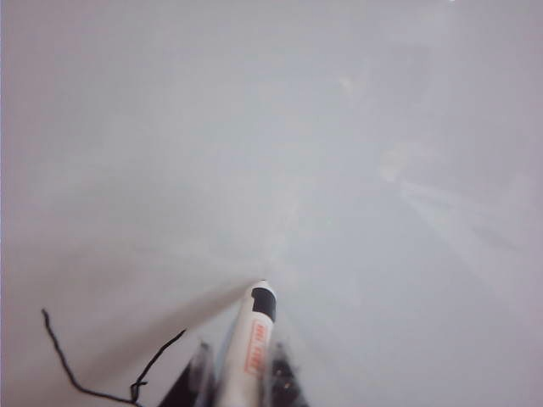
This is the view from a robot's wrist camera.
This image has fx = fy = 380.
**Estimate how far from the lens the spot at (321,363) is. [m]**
0.21

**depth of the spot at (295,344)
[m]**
0.21

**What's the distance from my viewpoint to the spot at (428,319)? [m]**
0.20

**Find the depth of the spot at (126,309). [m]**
0.21

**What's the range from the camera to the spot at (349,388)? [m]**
0.21

